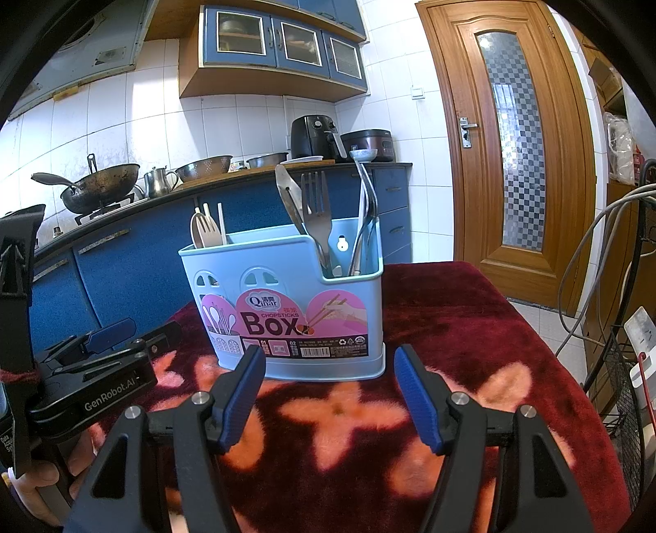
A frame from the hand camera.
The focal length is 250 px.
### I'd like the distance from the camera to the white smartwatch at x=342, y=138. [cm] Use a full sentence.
I'd need a view that shows the white smartwatch, and this one doesn't.

### Give the pixel coordinates of the metal fork.
x=317, y=213

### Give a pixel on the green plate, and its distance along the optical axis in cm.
I can't find the green plate in this picture.

### Depth reading at the box at x=286, y=303? [cm] Tell me briefly.
Looks like 20.3 centimeters.

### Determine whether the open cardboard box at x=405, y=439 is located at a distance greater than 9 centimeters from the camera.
I'd need a view that shows the open cardboard box, and this one doesn't.

